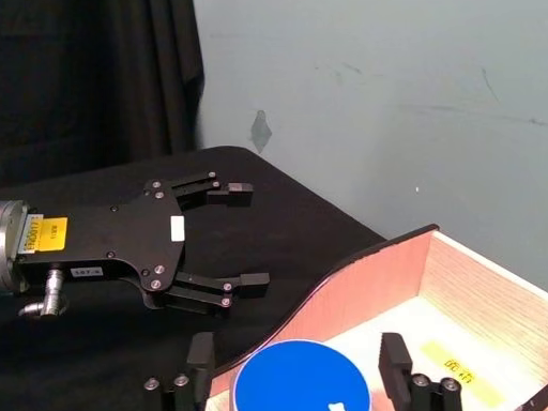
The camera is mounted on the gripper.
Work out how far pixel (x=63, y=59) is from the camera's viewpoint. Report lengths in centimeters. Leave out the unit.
75.5
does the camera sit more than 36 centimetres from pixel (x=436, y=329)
nope
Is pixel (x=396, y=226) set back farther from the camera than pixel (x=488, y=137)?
yep
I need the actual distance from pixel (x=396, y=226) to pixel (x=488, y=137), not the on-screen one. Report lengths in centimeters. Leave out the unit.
16.2
